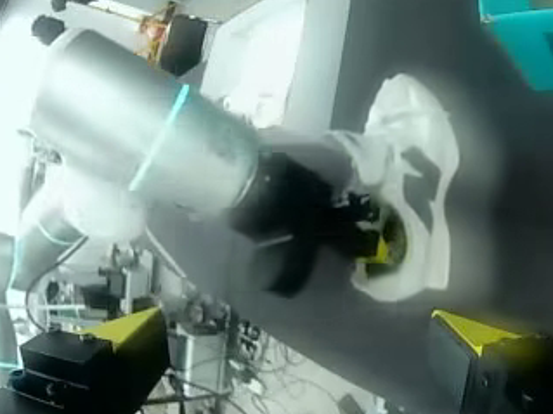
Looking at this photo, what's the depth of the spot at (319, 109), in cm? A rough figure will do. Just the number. 58
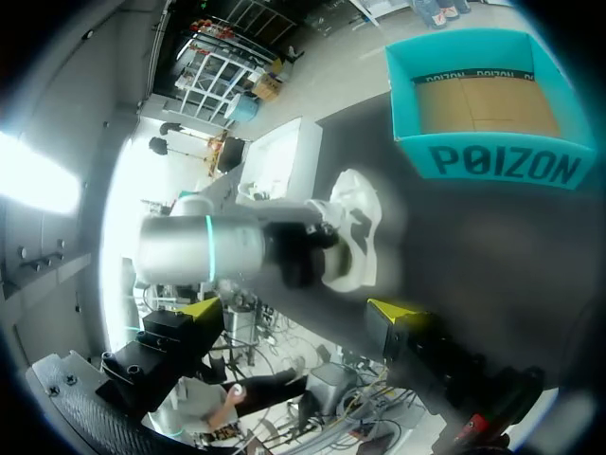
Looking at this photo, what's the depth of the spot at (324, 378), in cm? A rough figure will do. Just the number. 95
